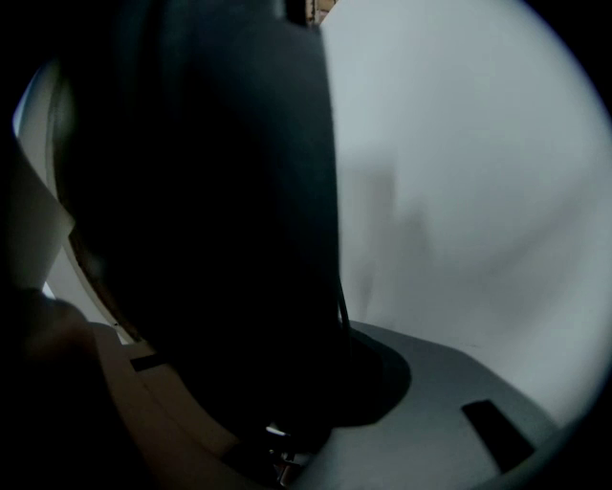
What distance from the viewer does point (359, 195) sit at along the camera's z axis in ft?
0.711

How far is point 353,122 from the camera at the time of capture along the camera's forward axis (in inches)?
7.48

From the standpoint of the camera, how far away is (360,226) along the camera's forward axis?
22.4cm

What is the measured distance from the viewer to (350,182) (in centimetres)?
22.4

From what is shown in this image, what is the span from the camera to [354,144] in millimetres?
201

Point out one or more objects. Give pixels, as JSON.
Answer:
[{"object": "keyboard", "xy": [209, 210]}]

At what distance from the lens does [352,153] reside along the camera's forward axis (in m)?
0.209

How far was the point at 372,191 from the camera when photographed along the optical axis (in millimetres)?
198
